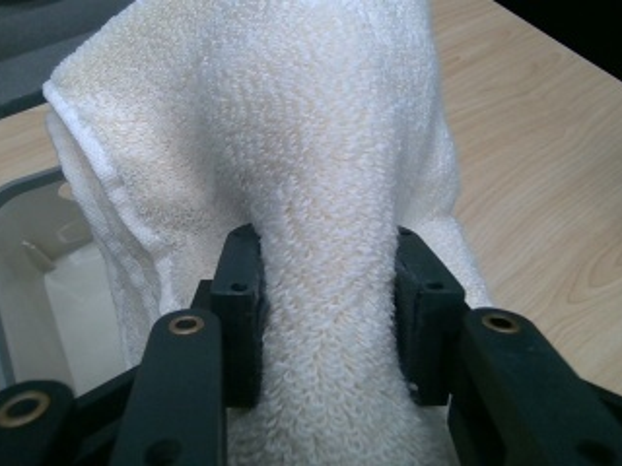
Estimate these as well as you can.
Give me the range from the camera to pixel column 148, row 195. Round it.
Seen from the camera, pixel column 148, row 195 lies at a depth of 5 inches.
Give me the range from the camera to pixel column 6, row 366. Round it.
Seen from the camera, pixel column 6, row 366 lies at a depth of 9 inches.
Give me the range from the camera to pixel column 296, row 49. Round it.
Seen from the camera, pixel column 296, row 49 lies at a depth of 4 inches.
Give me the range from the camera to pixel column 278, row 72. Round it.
Seen from the camera, pixel column 278, row 72 lies at a depth of 4 inches.
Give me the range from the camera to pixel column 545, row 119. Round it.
Seen from the camera, pixel column 545, row 119 lies at a depth of 19 inches.
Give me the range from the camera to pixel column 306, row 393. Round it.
Seen from the camera, pixel column 306, row 393 lies at a depth of 3 inches.
